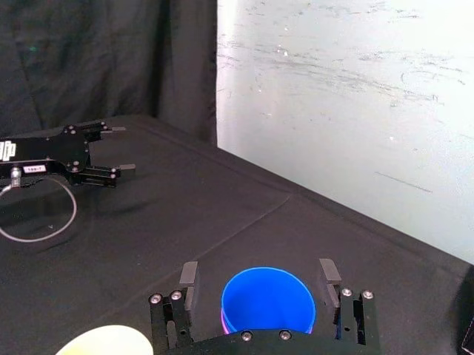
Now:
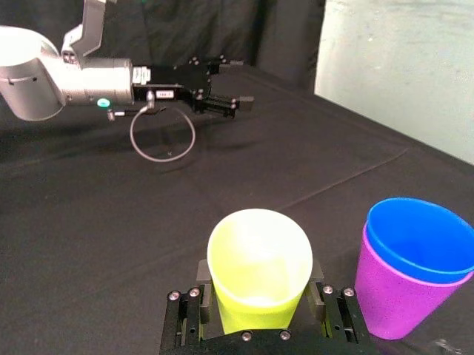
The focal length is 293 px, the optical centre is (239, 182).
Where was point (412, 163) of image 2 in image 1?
[293, 209]
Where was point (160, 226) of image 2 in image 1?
[28, 321]
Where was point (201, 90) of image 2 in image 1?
[76, 162]
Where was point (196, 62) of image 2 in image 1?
[73, 131]
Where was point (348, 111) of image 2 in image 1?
[241, 160]
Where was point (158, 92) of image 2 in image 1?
[25, 168]
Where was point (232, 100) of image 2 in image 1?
[112, 169]
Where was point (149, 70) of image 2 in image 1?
[14, 144]
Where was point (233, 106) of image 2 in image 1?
[113, 175]
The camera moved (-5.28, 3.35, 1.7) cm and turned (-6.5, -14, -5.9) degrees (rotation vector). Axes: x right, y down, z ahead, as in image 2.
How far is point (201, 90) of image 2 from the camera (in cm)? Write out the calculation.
Match in image 1: (76, 162)
Lens distortion: small
With the camera's turn undone = (76, 162) rotated by (6.5, 14, 5.9) degrees = (162, 120)
Disparity in x = 162 − 201 = -39 px
Pixels from centre = 162 − 239 = -77 px
Depth = (focal length × move right − pixels from centre × move ahead) ÷ disparity = (293 × (-5.28) − (-77) × 1.7) ÷ (-39) = (-1547.04 − (-130.9)) ÷ (-39) = -1416.14 ÷ (-39) = 36.3 cm
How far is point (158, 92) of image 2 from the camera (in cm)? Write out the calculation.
Match in image 1: (25, 168)
Lens distortion: small
With the camera's turn undone = (25, 168) rotated by (6.5, 14, 5.9) degrees = (121, 122)
Disparity in x = 121 − 158 = -37 px
Pixels from centre = 121 − 239 = -118 px
Depth = (focal length × move right − pixels from centre × move ahead) ÷ disparity = (293 × (-5.28) − (-118) × 1.7) ÷ (-37) = (-1547.04 − (-200.6)) ÷ (-37) = -1346.44 ÷ (-37) = 36.4 cm
